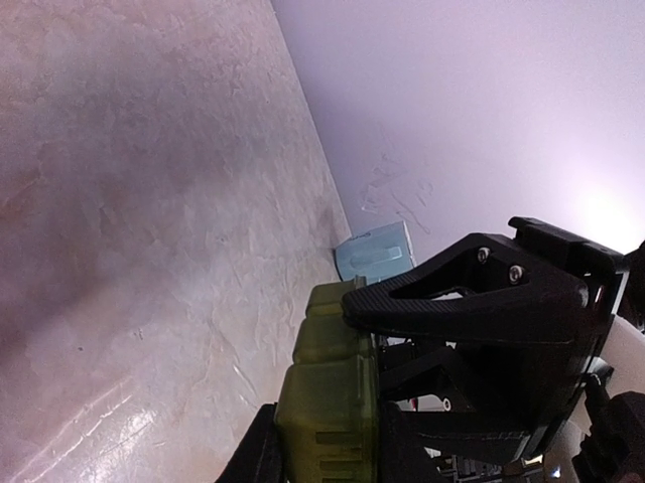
depth of the surface at [493, 182]: 68.2 cm.
greater camera distance (the surface at [77, 115], the surface at [202, 348]): The surface at [202, 348].
the surface at [202, 348] → the surface at [582, 368] length: 19.5 cm.
depth of the surface at [115, 394]: 13.0 cm.
the surface at [568, 67] to the surface at [256, 453] dist: 83.4 cm.
the surface at [256, 453] camera depth: 6.5 cm.
measured distance the surface at [115, 394] to the surface at [77, 115]: 13.6 cm.
the surface at [568, 67] observed depth: 56.1 cm.
